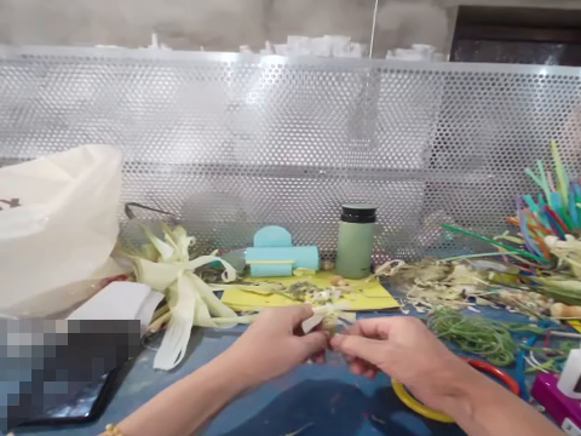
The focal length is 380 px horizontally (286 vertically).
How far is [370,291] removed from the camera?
644mm

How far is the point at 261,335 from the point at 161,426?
106 millimetres

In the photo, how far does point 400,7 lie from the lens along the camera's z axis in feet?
7.144

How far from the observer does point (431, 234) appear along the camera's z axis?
0.982 m

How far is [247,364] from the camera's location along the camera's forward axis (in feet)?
0.884

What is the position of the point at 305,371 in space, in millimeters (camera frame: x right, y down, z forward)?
(17, 227, 392)

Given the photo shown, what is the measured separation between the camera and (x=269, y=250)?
744mm

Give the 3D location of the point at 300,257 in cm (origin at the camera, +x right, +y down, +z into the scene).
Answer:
(2.0, 10.4, 72.5)

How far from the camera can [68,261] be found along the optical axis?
48.8 cm

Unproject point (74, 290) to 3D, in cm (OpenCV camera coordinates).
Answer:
(-29.9, 13.4, 52.1)

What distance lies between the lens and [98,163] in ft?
1.614

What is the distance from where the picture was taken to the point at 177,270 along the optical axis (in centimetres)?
53.0

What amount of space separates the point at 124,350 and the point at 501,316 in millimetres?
530

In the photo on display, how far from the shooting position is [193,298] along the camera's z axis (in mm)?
488
